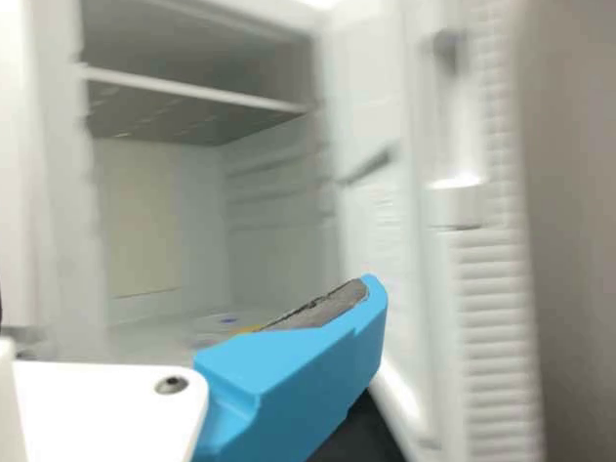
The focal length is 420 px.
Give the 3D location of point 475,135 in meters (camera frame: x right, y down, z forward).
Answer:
(0.080, -0.046, 0.204)

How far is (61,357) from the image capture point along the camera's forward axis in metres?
0.332

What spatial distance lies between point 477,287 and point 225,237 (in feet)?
1.755

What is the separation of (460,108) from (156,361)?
374 millimetres

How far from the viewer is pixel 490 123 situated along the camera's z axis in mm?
202

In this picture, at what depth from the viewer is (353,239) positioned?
0.455 m

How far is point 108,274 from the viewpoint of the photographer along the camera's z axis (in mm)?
602

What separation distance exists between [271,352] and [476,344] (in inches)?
6.16

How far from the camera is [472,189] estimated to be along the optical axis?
0.660ft

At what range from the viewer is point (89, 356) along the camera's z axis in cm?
34.3

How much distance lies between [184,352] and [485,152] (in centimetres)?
37.5

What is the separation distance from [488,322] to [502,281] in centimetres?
2.1

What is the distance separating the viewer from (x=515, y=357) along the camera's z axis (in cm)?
20.5

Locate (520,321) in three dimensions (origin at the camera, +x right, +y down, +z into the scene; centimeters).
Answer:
(10.2, 4.3, 20.5)

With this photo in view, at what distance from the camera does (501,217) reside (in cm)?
20.4

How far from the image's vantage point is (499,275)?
0.204 meters

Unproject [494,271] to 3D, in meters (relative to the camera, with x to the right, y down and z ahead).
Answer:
(0.089, 0.019, 0.204)
